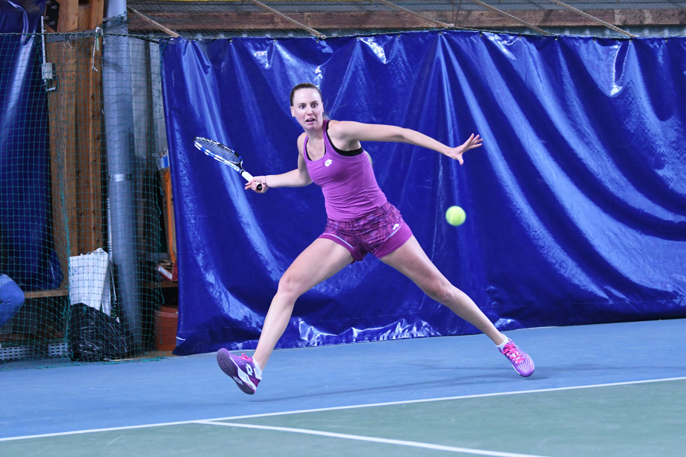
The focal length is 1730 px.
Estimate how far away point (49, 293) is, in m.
14.083
